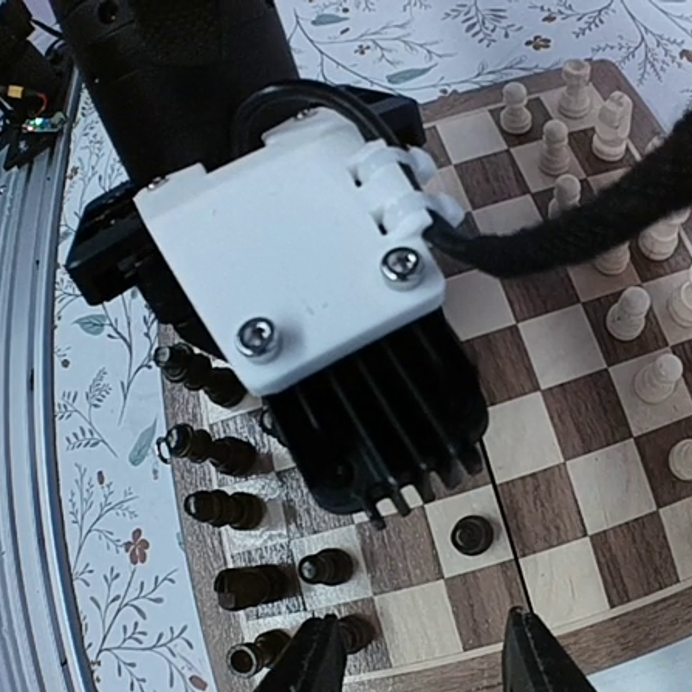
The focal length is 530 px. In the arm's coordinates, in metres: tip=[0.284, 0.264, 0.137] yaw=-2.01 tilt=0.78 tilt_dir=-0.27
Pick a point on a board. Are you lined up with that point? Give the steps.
Board: at (593, 550)
Where the gripper would land if lowered vertically: (467, 588)
Error right in the picture ~ 0.049 m
Error up in the picture ~ 0.011 m
Picture right, in the arm's axes = (cos(yaw), sin(yaw)) = (cos(-2.01), sin(-2.01)) = (-0.425, -0.905)
Picture up, in the arm's axes = (-sin(yaw), cos(yaw)) = (0.905, -0.425)
Move = error right * picture right + error up * picture up = 0.049 * (-0.425, -0.905) + 0.011 * (0.905, -0.425) = (-0.011, -0.049) m
Goal = tip + move = (0.284, 0.264) + (-0.011, -0.049) = (0.273, 0.215) m
Length of the move = sqrt((-0.011)**2 + (-0.049)**2) = 0.050 m
Lined up (within 0.02 m)? 0.050 >= 0.02, so no
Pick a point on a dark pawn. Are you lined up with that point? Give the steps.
Dark pawn: at (328, 568)
Where the gripper would land if lowered vertically: (467, 588)
Error right in the picture ~ -0.049 m
Error up in the picture ~ 0.009 m
Picture right, in the arm's axes = (cos(yaw), sin(yaw)) = (cos(-2.01), sin(-2.01)) = (-0.425, -0.905)
Picture up, in the arm's axes = (-sin(yaw), cos(yaw)) = (0.905, -0.425)
Move = error right * picture right + error up * picture up = -0.049 * (-0.425, -0.905) + 0.009 * (0.905, -0.425) = (0.029, 0.041) m
Goal = tip + move = (0.284, 0.264) + (0.029, 0.041) = (0.313, 0.305) m
Length of the move = sqrt(0.029**2 + 0.041**2) = 0.050 m
Lined up (within 0.02 m)? 0.050 >= 0.02, so no
